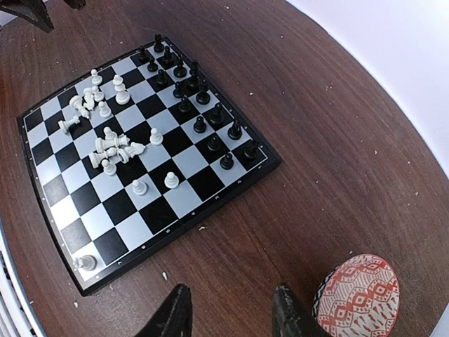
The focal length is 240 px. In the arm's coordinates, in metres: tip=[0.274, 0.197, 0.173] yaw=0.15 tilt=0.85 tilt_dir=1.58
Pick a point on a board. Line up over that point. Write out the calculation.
Board: at (95, 217)
Where the gripper would land: (208, 278)
Offset right in the picture ~ -0.128 m
Offset up in the picture ~ 0.058 m
Picture right, in the arm's axes = (cos(yaw), sin(yaw)) = (cos(0.15), sin(0.15)) = (0.989, 0.149)
Picture up, in the arm's axes = (-sin(yaw), cos(yaw)) = (-0.149, 0.989)
Move = offset right * picture right + offset up * picture up = -0.128 * (0.989, 0.149) + 0.058 * (-0.149, 0.989) = (-0.135, 0.038) m
Goal = tip + move = (0.274, 0.197) + (-0.135, 0.038) = (0.139, 0.235) m
Length of the move = sqrt((-0.135)**2 + 0.038**2) = 0.140 m
Lined up before the move (within 0.02 m)? 0.140 >= 0.02, so no
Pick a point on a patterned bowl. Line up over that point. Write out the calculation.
Patterned bowl: at (356, 302)
Where the gripper would land: (208, 278)
Offset right in the picture ~ 0.181 m
Offset up in the picture ~ -0.048 m
Picture right, in the arm's axes = (cos(yaw), sin(yaw)) = (cos(0.15), sin(0.15)) = (0.989, 0.149)
Picture up, in the arm's axes = (-sin(yaw), cos(yaw)) = (-0.149, 0.989)
Move = offset right * picture right + offset up * picture up = 0.181 * (0.989, 0.149) + (-0.048) * (-0.149, 0.989) = (0.186, -0.021) m
Goal = tip + move = (0.274, 0.197) + (0.186, -0.021) = (0.460, 0.176) m
Length of the move = sqrt(0.186**2 + (-0.021)**2) = 0.187 m
Lined up before the move (within 0.02 m)? 0.187 >= 0.02, so no
